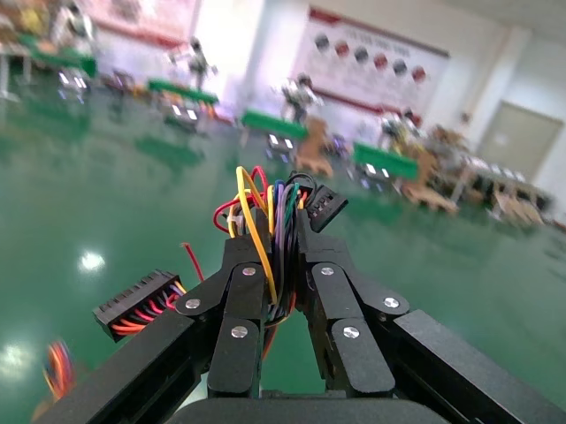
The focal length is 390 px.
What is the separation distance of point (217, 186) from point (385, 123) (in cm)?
360.8

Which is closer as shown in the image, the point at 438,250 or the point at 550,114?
the point at 438,250

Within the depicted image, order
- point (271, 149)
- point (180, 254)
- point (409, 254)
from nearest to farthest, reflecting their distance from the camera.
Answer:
point (180, 254), point (409, 254), point (271, 149)

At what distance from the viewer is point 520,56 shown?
6.481 meters

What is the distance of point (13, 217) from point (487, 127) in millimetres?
7134

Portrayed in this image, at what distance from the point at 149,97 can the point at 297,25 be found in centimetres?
249.2

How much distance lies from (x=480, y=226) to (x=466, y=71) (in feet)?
8.655

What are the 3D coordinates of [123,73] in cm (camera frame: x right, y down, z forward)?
(-236.6, -205.1, 555.9)

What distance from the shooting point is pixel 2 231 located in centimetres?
218.0

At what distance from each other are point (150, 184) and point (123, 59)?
307.5 centimetres

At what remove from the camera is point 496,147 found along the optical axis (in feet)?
23.267

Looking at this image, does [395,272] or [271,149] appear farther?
[271,149]

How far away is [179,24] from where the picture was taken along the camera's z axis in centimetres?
545.7

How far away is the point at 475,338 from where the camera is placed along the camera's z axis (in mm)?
2840

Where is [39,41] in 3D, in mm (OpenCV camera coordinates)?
(-3184, -2228, 4811)

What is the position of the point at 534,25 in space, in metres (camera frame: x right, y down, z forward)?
(3.768, -2.813, 6.053)

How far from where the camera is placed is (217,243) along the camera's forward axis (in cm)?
289.1

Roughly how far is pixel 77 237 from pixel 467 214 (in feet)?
18.158

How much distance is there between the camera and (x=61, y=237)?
2.322 m

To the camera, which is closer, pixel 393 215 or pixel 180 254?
pixel 180 254

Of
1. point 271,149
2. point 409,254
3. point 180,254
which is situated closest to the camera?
point 180,254

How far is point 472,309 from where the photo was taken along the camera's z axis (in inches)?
127.89

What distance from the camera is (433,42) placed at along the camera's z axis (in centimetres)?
622.6
